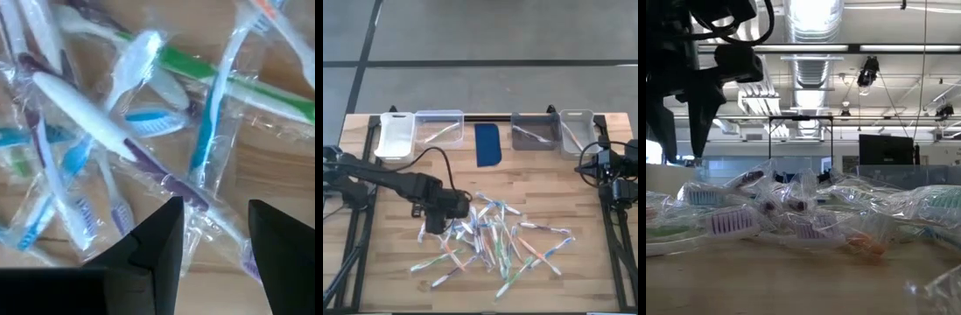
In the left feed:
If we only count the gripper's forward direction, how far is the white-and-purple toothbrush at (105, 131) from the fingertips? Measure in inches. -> Still 1.7 in.
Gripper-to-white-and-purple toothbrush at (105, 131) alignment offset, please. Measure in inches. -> Jog 2.1 in to the left and 0.8 in up.
